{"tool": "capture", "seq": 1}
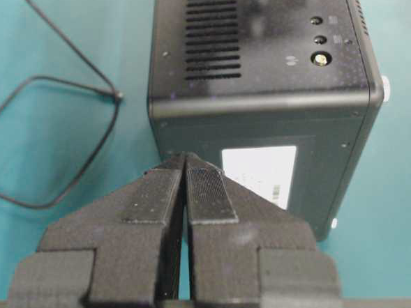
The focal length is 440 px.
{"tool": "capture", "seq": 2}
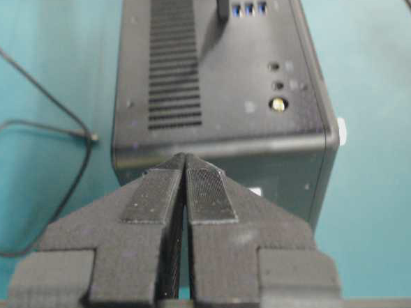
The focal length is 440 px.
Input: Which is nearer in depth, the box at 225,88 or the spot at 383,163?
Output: the box at 225,88
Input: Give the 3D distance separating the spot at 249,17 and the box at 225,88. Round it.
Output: 6 centimetres
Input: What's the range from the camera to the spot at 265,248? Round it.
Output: 8 centimetres
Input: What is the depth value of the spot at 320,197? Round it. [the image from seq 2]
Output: 27 centimetres
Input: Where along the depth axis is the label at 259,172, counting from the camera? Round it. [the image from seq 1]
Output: 28 centimetres
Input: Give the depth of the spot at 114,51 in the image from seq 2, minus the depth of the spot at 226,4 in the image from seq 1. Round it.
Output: 32 centimetres
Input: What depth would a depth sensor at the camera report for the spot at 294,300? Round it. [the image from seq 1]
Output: 7 centimetres
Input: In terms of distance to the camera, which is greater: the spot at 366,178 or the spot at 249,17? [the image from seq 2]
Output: the spot at 366,178
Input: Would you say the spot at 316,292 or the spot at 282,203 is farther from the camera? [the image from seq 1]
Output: the spot at 282,203
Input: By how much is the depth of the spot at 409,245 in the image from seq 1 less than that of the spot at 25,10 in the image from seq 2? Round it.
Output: 28 centimetres
